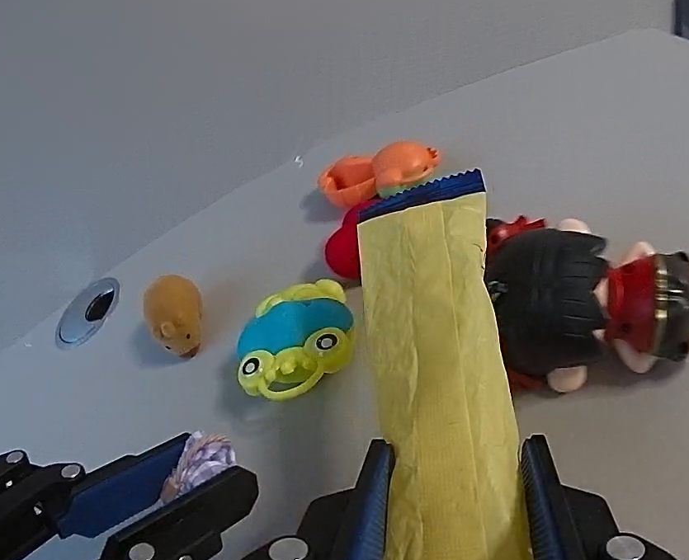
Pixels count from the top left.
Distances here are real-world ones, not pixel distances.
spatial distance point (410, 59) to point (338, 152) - 9cm
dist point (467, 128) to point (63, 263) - 32cm
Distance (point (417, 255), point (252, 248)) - 19cm
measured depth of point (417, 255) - 15cm
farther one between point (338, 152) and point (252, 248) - point (338, 152)
